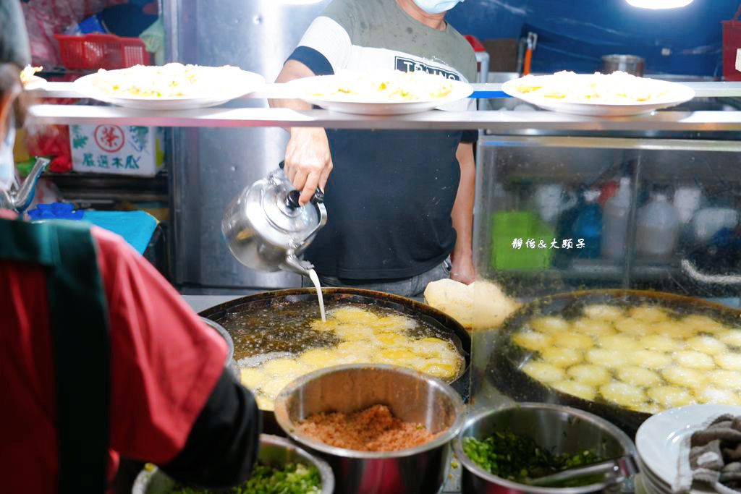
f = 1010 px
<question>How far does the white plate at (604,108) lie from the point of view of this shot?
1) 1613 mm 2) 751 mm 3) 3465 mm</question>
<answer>1</answer>
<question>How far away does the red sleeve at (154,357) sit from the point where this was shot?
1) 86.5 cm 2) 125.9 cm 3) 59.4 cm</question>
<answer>2</answer>
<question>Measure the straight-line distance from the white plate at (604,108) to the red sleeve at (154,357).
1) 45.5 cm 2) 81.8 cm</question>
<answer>2</answer>
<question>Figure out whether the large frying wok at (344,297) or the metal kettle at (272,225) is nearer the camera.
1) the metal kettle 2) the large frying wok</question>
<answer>1</answer>
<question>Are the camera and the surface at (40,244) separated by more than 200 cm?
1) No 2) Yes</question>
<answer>1</answer>
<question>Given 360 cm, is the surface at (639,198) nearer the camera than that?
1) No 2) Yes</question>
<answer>2</answer>
